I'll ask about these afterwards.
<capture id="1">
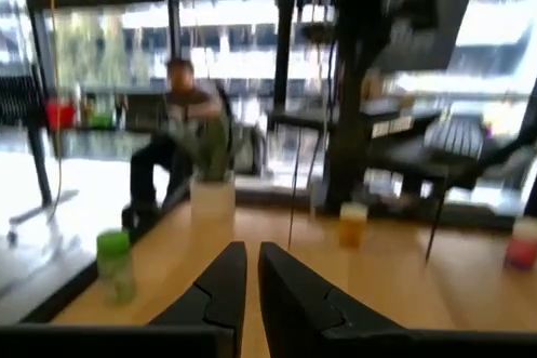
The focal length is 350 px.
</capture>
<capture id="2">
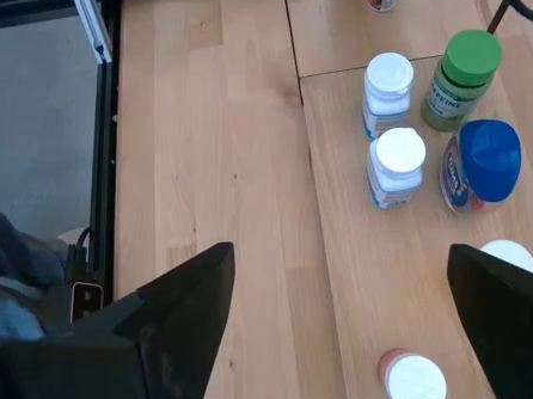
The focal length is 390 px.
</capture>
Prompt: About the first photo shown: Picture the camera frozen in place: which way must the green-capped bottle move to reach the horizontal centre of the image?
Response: right

